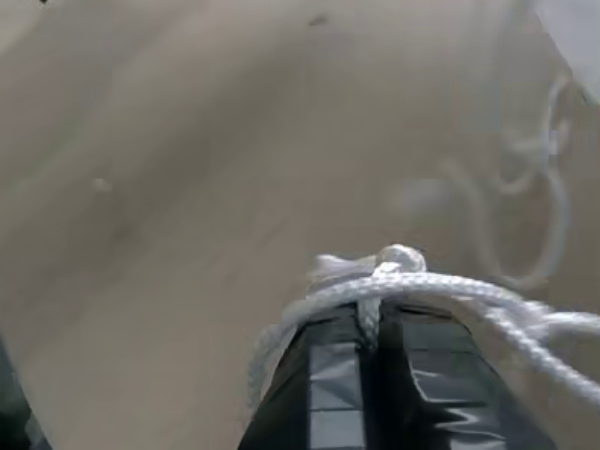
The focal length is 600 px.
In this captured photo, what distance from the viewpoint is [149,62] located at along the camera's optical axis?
0.841 feet

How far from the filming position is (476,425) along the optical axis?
61mm

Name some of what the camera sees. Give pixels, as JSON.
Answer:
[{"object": "cords", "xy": [458, 288]}]

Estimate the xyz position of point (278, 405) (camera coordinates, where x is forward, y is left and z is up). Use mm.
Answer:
(66, 3, -20)

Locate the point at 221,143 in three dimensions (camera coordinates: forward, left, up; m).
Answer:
(0.220, 0.029, 0.029)

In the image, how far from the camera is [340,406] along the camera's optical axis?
0.206 ft

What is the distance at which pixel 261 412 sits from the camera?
6.8 cm

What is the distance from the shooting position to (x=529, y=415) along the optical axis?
6.4 cm

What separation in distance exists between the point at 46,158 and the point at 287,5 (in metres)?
0.117

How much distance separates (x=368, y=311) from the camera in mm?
82

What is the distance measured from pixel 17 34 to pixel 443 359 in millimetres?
295

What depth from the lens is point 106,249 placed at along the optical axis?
21.1 centimetres

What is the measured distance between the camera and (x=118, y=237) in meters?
0.212
